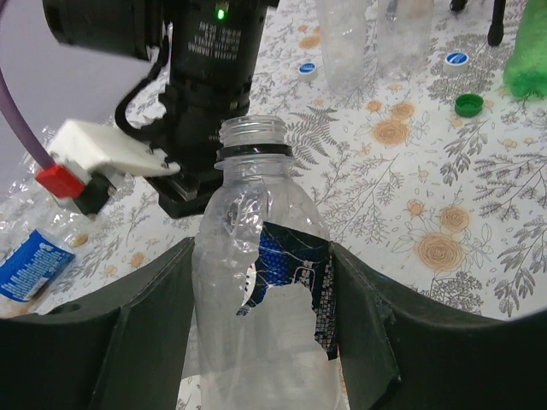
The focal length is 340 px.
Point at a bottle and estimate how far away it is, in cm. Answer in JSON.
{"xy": [262, 245], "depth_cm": 10.6}
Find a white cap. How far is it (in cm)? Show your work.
Location: (456, 61)
Edge pixels: (454, 75), (458, 51)
Apparent span = √((458 - 454)² + (75 - 51)²) = 24 px
Physical span ≈ 3.4 cm
Distance from the camera = focal length × physical span / apparent span = 340 × 3.4 / 24 = 48.2 cm
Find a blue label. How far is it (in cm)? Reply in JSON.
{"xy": [38, 260], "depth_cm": 40.3}
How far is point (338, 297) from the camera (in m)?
0.125
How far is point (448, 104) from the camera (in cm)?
42.7
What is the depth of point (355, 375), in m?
0.106
